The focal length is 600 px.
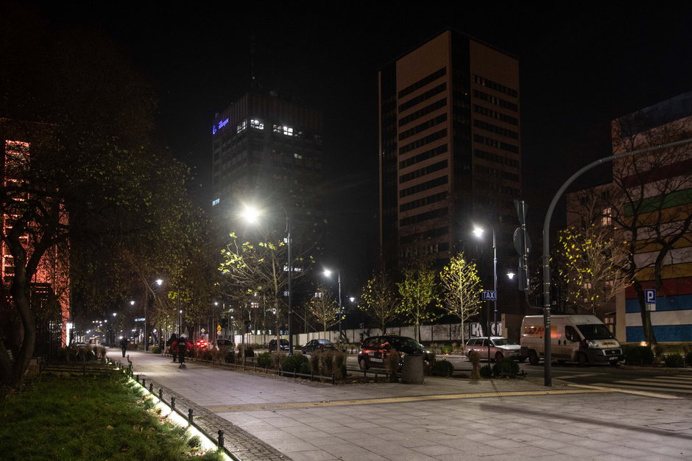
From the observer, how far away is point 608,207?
123 ft

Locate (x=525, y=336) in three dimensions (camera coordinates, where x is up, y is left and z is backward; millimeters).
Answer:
(-5609, -9518, -31844)

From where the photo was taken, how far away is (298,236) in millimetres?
35250

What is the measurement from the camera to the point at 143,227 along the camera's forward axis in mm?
16859

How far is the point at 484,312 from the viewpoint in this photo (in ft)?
169

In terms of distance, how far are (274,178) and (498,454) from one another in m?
28.3

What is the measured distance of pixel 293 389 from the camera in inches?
697

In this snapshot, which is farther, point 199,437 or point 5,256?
point 5,256

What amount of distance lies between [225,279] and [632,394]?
3017cm

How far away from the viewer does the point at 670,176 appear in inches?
1377

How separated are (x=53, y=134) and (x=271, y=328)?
52.3 metres

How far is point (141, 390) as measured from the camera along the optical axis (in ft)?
54.5

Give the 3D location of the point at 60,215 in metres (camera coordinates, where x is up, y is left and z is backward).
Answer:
(0.42, 7.92, -16.66)

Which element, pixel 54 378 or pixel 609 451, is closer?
pixel 609 451

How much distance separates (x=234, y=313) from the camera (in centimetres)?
5028

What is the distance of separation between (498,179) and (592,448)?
43.3 meters

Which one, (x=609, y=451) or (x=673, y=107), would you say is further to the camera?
(x=673, y=107)

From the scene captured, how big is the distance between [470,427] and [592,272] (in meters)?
26.7

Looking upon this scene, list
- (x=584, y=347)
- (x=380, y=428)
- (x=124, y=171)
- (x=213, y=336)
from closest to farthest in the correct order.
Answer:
(x=380, y=428), (x=124, y=171), (x=584, y=347), (x=213, y=336)

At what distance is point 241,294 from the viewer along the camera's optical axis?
36.6 meters

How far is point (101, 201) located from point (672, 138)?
28.5m

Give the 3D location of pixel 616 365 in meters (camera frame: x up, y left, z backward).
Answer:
(-6.29, -12.60, -27.94)

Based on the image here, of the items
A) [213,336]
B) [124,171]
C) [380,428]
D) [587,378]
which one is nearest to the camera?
[380,428]
